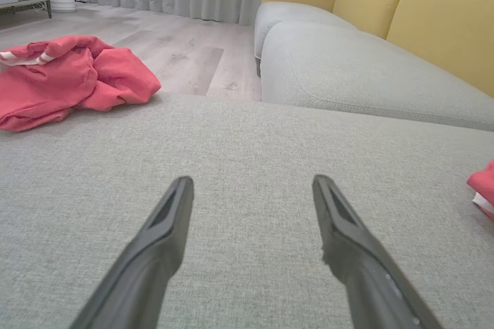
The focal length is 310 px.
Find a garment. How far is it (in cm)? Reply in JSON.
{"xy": [47, 77], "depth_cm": 29.8}
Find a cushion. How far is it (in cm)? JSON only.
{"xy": [333, 68], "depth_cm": 73.5}
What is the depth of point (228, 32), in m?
2.937
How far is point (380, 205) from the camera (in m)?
0.248
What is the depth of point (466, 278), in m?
0.198
